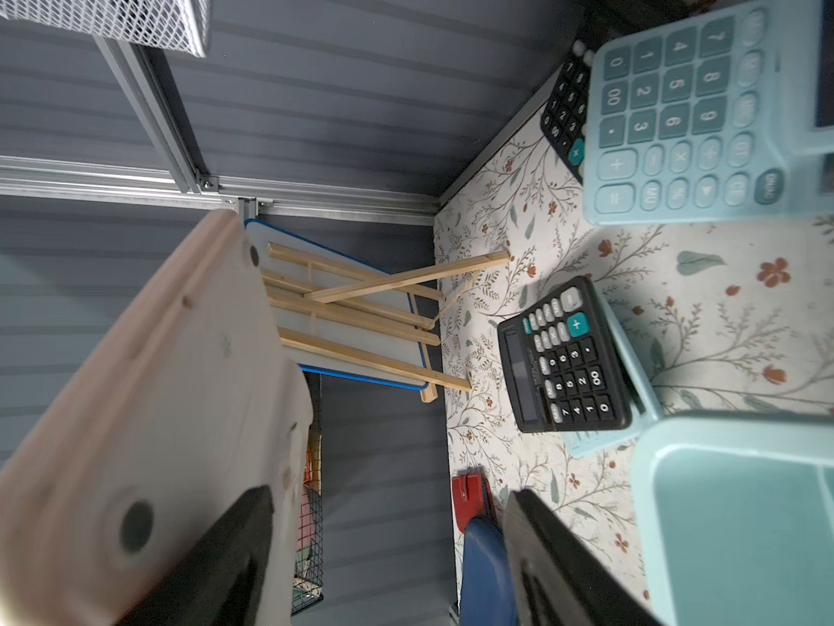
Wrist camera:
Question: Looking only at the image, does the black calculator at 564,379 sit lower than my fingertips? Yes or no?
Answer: No.

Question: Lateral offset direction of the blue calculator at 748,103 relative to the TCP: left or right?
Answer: For the blue calculator at 748,103, it's right.

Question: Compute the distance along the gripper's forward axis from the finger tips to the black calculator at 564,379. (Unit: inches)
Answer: Roughly 7.8 in.

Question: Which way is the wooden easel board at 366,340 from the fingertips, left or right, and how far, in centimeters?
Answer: Around 3.9 cm left.

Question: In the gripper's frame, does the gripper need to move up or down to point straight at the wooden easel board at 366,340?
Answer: Move down.

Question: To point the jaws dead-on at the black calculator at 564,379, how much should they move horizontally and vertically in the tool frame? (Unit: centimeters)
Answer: The gripper should go 15.7 cm right and 11.1 cm down.

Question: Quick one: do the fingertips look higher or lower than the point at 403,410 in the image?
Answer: In the image, the fingertips appear lower than the point at 403,410.

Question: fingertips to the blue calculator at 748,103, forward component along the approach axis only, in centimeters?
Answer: Estimated 17.3 cm.

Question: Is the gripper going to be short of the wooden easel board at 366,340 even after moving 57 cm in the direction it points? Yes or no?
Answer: no

